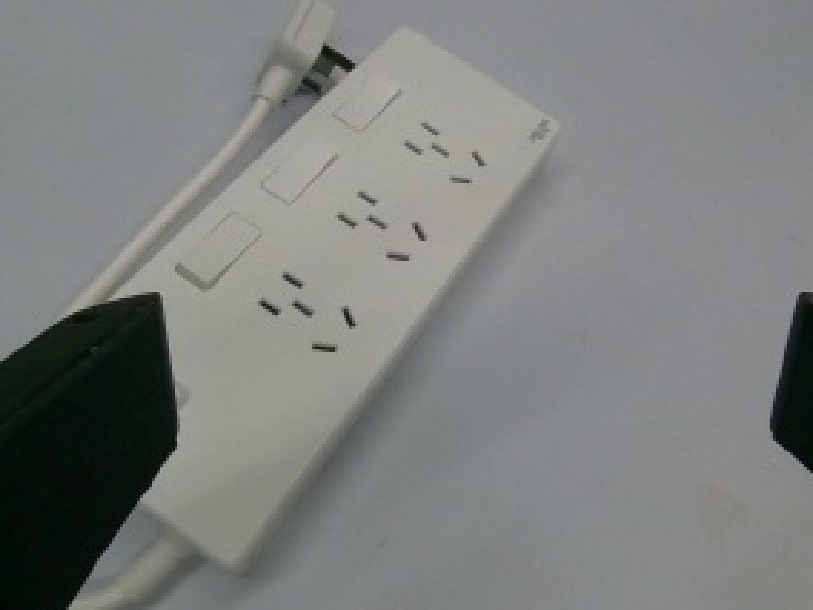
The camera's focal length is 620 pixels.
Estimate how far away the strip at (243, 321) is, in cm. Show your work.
Physical span ≈ 8.5 cm
Opposite edges: (153, 256), (359, 405)
Span in the image = √((359 - 153)² + (405 - 256)²) = 254 px
Distance from the camera = focal length · physical span / span in the image = 620 · 8.5 / 254 = 20.7 cm
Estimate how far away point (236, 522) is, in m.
0.18
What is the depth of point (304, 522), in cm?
20.3
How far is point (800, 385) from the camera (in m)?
0.09
